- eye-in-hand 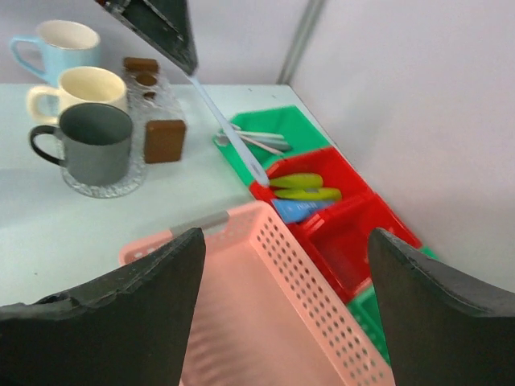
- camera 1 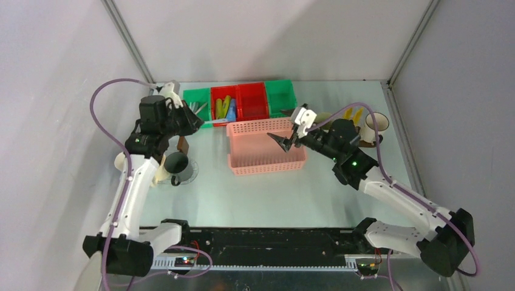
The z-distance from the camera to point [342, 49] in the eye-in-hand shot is 751 millimeters.
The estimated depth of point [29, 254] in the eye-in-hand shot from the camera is 439 millimeters.
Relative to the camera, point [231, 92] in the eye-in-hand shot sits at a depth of 797 millimeters.
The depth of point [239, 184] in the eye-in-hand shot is 616 millimeters.
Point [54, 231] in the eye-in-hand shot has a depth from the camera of 467 millimeters.
